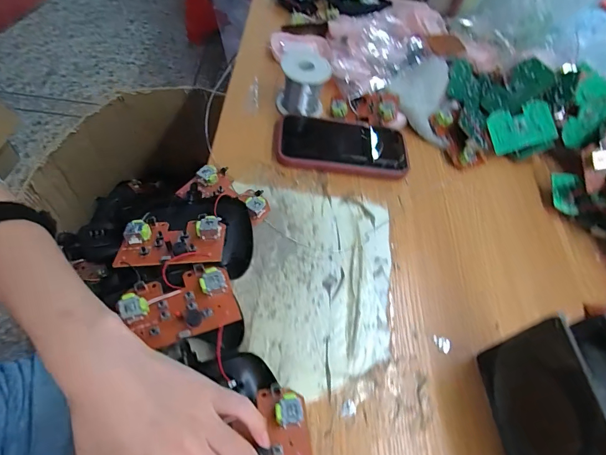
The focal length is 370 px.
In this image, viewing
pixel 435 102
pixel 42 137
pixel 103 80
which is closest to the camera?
pixel 435 102

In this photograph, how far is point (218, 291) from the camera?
0.321m

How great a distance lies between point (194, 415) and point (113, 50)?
1.811m

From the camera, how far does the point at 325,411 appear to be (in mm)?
306

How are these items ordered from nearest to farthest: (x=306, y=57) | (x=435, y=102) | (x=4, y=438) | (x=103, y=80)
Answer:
(x=4, y=438)
(x=306, y=57)
(x=435, y=102)
(x=103, y=80)

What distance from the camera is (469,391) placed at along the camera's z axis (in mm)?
335

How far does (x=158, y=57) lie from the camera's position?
1.633m

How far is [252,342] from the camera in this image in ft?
1.071

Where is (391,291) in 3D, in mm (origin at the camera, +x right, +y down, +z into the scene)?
(91, 66, 375)

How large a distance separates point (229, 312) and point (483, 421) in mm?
244

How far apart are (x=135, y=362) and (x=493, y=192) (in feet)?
1.461

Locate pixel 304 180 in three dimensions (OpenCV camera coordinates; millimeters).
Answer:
(2, -55, 435)

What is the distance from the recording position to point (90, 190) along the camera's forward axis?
0.845 meters

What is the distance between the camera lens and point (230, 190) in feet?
1.335

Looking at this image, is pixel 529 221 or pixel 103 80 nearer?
pixel 529 221

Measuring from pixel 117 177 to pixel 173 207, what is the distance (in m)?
0.616

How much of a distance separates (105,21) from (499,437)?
6.755 feet

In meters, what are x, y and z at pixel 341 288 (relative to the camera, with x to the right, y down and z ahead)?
(0.039, 0.061, 0.367)

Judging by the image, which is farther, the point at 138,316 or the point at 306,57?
the point at 306,57

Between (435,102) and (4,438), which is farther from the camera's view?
(435,102)

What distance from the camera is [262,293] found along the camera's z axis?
35.2 centimetres

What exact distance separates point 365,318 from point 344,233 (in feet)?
0.318

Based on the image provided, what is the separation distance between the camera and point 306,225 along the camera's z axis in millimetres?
402
